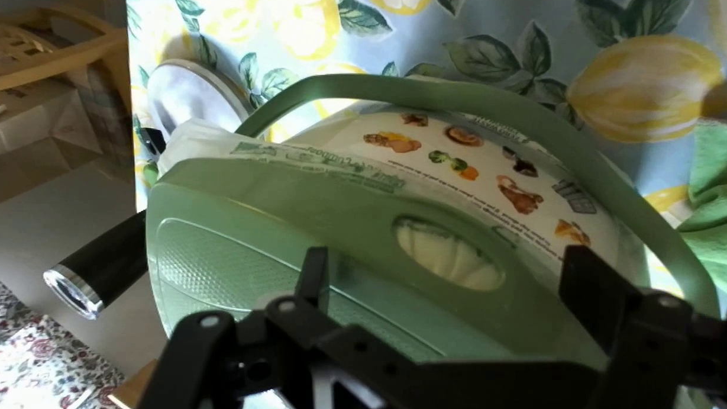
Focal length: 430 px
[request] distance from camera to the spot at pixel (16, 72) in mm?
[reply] 1001
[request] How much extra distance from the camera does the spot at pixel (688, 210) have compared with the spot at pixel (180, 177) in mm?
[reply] 91
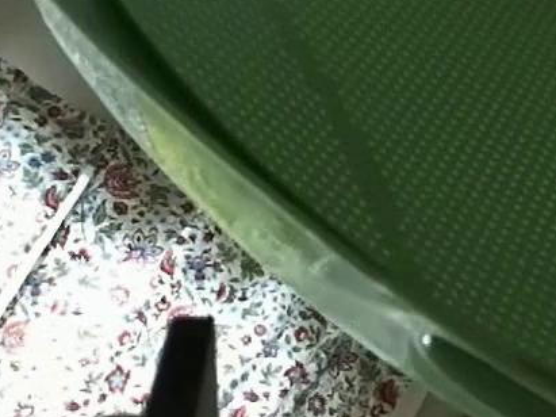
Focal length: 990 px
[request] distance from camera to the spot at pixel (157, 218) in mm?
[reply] 1552
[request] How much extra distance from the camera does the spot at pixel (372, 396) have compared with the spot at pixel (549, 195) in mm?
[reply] 1312
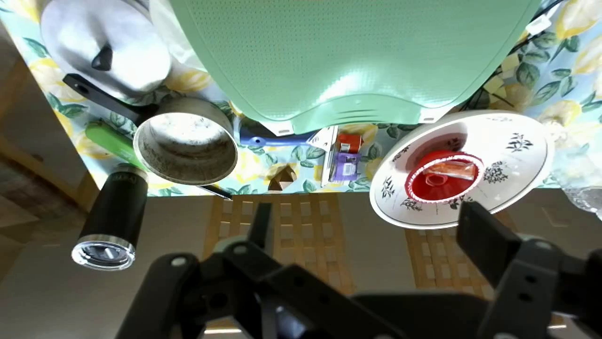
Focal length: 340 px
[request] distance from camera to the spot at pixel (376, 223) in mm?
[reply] 1496
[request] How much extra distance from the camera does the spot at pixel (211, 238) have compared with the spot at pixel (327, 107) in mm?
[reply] 542
